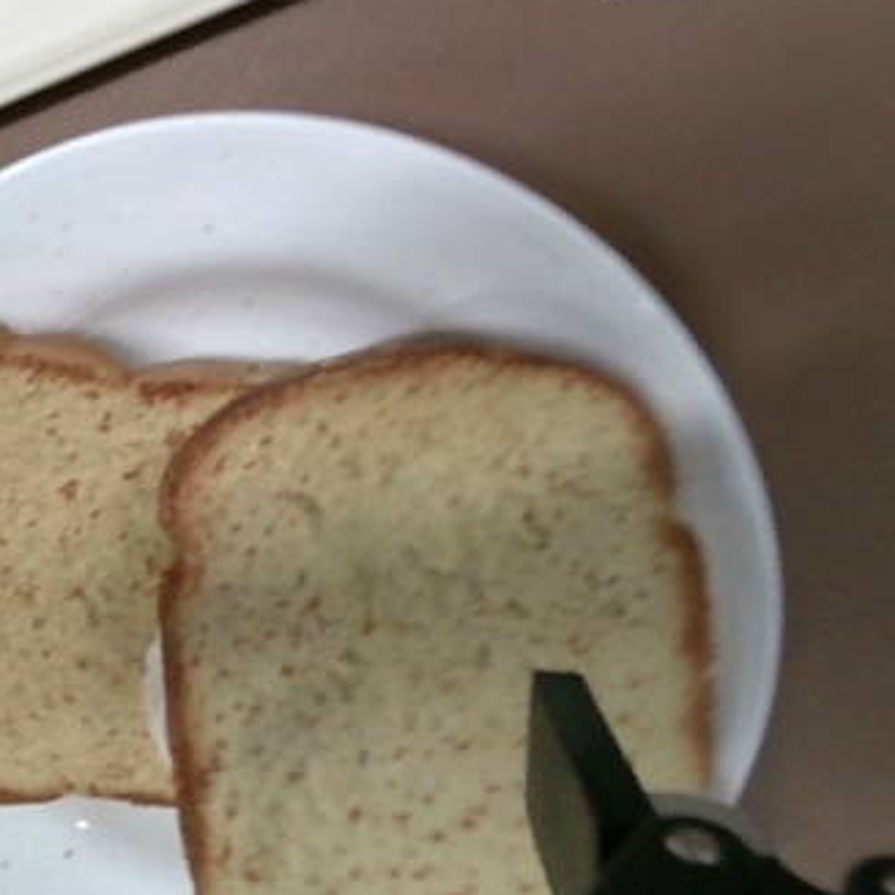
For pointing straight at the round plain white plate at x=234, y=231, is the needed shift up or down in the camera frame? Return JSON.

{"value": "up"}

To get my fingers lined up with the round plain white plate, which way and how far do I move sideways (mm)? Return JSON. Use signs: + is left.

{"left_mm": 5}

how far ahead of the gripper tips is the round plain white plate along its axis
Answer in mm. Return JSON.

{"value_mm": 70}

